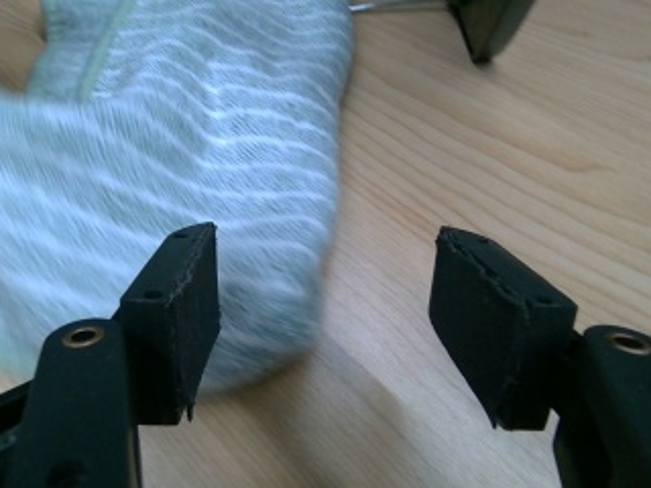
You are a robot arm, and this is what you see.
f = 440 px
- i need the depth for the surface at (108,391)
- 2.1 inches
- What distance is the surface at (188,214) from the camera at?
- 5.2 inches
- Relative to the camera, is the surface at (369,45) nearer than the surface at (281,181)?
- no
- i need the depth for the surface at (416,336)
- 5.3 inches
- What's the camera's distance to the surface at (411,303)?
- 5.6 inches
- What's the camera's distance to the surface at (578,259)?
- 6.2 inches
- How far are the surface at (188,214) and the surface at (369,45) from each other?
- 5.9 inches
